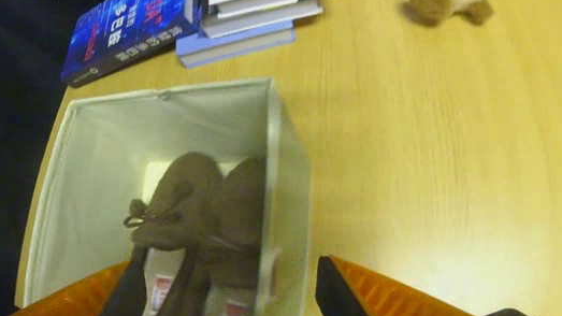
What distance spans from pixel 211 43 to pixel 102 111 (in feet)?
0.703

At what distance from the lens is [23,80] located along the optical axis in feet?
2.440

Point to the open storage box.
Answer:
(287, 180)

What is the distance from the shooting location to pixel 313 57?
44.4 cm

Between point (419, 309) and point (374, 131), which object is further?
point (374, 131)

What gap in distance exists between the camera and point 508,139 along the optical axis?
1.109 ft

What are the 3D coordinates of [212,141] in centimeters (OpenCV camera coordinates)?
(-6.9, -1.9, 35.3)

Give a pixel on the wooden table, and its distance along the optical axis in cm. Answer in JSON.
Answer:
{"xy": [502, 158], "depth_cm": 33.4}

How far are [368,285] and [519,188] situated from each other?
29.5 cm

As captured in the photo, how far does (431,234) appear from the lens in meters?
0.334

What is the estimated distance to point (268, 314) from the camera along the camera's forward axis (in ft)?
0.649

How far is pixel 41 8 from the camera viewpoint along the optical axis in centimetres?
72.3

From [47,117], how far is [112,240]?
2.287 feet

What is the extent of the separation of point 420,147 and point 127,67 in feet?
1.496

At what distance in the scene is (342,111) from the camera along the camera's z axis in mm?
408

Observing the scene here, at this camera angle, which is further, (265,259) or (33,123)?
(33,123)

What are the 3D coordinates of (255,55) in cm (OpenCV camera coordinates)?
(-3.3, -16.2, 46.8)

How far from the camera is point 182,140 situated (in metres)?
0.356

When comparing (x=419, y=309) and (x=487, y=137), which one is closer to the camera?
(x=419, y=309)
